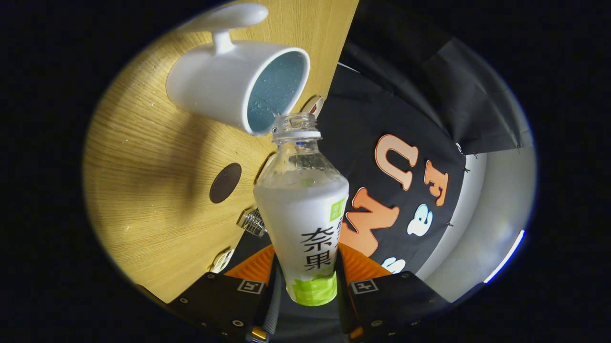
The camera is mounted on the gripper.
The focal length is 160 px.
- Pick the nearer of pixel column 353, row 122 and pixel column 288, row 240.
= pixel column 288, row 240
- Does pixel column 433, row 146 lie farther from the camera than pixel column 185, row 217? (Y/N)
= Y
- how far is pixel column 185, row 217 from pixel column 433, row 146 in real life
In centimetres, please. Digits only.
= 118.4
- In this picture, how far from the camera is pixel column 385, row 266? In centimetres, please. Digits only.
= 65.9
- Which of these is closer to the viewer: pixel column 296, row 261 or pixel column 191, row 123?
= pixel column 296, row 261
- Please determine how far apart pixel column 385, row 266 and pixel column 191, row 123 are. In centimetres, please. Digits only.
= 99.9
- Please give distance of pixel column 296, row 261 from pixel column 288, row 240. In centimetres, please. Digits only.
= 2.3
